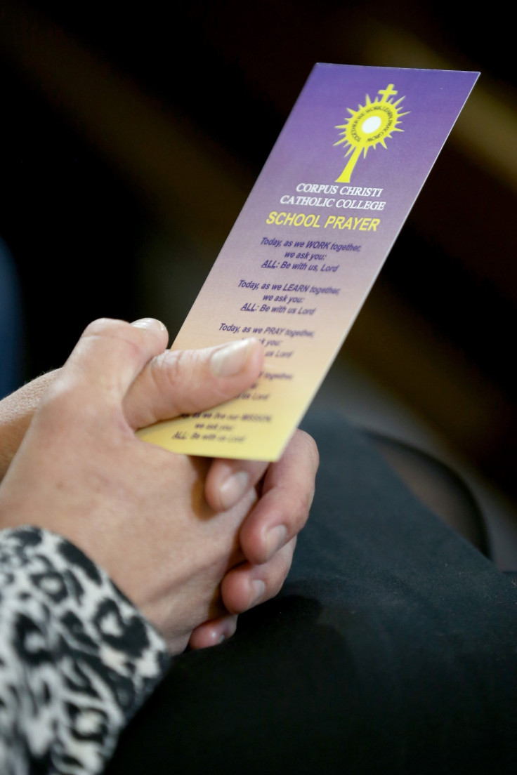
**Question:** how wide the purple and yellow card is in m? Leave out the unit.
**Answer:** 0.056

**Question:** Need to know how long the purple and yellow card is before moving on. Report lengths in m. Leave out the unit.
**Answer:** 0.165

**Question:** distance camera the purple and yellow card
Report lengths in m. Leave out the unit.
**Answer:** 0.357

